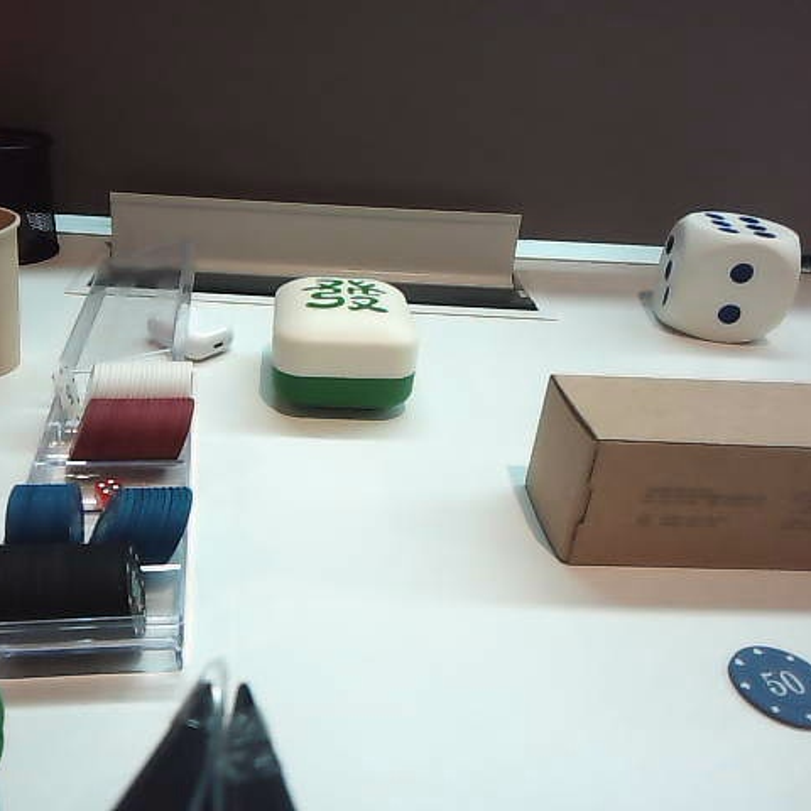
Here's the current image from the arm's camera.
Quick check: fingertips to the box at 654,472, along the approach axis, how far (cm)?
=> About 21 cm, forward only.
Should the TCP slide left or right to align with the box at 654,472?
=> Right for the box at 654,472.
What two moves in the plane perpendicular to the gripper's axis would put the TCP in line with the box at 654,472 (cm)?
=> Shift 16 cm right and 11 cm down.
